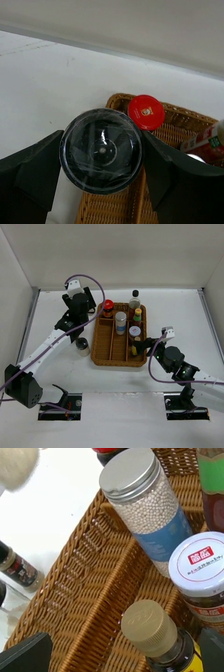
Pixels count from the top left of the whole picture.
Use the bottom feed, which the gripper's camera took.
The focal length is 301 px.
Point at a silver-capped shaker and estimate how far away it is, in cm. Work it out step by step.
Pixel: (148, 507)
Edge pixels: (127, 526), (174, 494)
Apparent span = sqrt((174 - 127)**2 + (526 - 494)**2) = 57 px
True span ~ 5.4 cm
Distance from the camera = focal length * true span / apparent span = 301 * 5.4 / 57 = 28.5 cm
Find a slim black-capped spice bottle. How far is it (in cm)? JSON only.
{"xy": [7, 560], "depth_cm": 44.3}
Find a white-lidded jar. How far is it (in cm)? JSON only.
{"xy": [213, 581], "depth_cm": 23.6}
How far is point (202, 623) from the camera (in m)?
0.293
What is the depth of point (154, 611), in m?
0.178
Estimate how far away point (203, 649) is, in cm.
14.2
